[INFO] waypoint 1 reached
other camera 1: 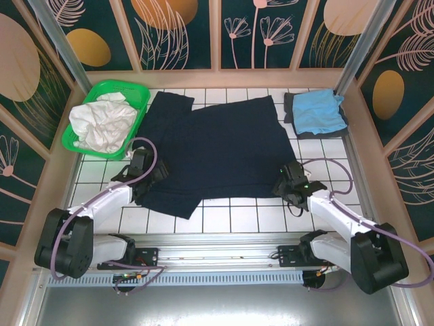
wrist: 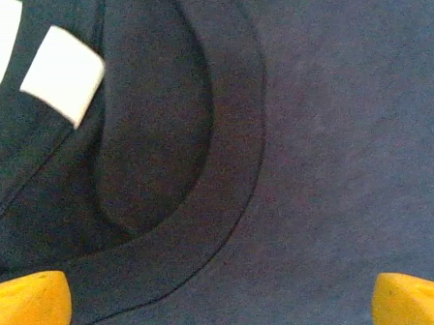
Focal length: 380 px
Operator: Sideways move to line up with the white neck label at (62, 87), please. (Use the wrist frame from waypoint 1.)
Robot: 2.3 inches to the left
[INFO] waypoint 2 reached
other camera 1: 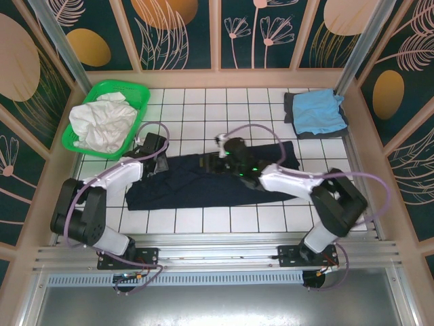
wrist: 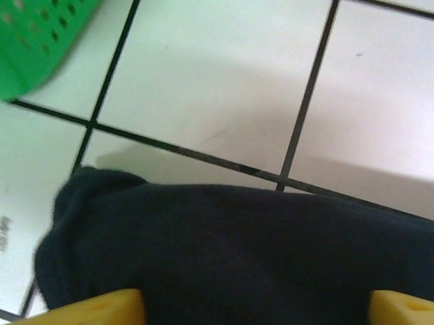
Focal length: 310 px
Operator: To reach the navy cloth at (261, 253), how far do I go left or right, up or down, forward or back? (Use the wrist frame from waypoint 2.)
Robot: 0.1 inches to the right, 0.3 inches up, 0.6 inches forward
